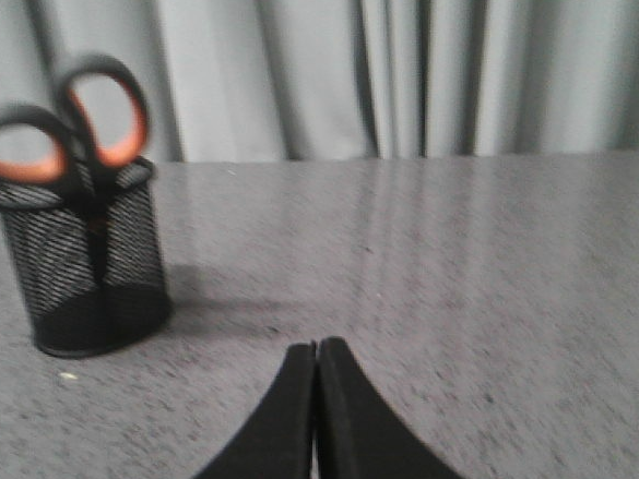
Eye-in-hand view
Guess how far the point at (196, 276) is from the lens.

390 mm.

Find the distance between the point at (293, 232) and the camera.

453 mm from the camera.

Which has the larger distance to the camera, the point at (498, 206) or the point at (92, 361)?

the point at (498, 206)

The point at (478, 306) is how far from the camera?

332 mm from the camera.

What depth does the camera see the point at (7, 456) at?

Looks like 243 mm.

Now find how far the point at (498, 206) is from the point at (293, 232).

Looks like 185 mm.

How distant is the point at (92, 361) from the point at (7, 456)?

About 68 mm, straight-line.

